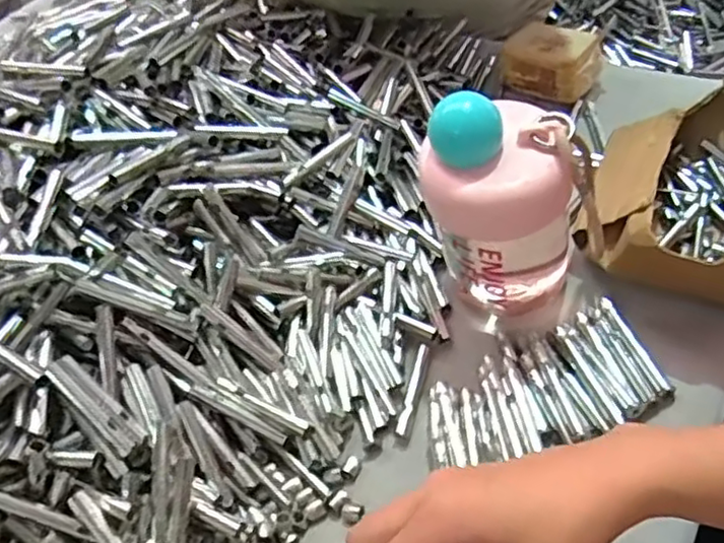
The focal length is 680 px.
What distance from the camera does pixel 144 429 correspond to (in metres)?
0.425

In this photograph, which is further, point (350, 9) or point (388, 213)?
point (350, 9)

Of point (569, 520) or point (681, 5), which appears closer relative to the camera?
point (569, 520)

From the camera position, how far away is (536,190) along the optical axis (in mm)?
372

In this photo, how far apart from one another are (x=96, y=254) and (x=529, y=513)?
321 mm

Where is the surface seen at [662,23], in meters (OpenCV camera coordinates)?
(0.434, -0.359, 0.926)

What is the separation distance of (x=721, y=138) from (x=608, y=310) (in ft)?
0.604

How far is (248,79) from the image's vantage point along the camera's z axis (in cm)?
57.2

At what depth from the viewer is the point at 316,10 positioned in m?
0.689

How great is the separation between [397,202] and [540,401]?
0.199m

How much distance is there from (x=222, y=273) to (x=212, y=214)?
0.048m

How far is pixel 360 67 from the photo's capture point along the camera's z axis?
63.9 cm

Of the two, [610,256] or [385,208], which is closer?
[610,256]

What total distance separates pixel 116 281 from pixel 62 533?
14.5 centimetres

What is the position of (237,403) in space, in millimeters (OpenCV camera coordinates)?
(-74, 81, 439)

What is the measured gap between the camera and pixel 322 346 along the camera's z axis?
0.473 meters

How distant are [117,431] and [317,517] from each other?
0.405ft

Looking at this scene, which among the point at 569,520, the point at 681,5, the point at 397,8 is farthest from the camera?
the point at 681,5

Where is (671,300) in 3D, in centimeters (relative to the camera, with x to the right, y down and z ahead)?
(20.8, 2.0, 43.3)

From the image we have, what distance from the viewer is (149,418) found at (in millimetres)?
427

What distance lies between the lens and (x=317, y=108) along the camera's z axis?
0.572 meters

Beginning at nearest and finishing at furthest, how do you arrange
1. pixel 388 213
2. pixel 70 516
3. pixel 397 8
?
pixel 70 516 → pixel 388 213 → pixel 397 8

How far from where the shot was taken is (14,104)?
1.733ft
